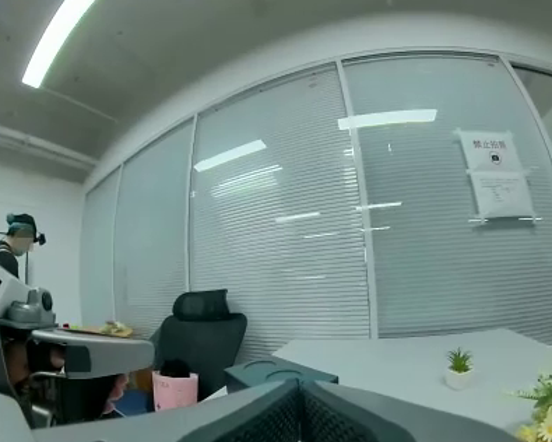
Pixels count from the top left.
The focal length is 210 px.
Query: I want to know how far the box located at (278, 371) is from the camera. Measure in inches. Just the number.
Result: 16.1
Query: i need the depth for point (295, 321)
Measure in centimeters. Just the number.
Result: 97.2
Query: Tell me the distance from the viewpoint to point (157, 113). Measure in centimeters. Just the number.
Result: 209.0
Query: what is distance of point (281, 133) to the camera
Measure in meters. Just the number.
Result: 1.312
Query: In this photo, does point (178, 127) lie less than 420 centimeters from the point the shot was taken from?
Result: Yes.
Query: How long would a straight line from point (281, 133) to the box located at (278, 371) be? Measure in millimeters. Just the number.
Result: 1262
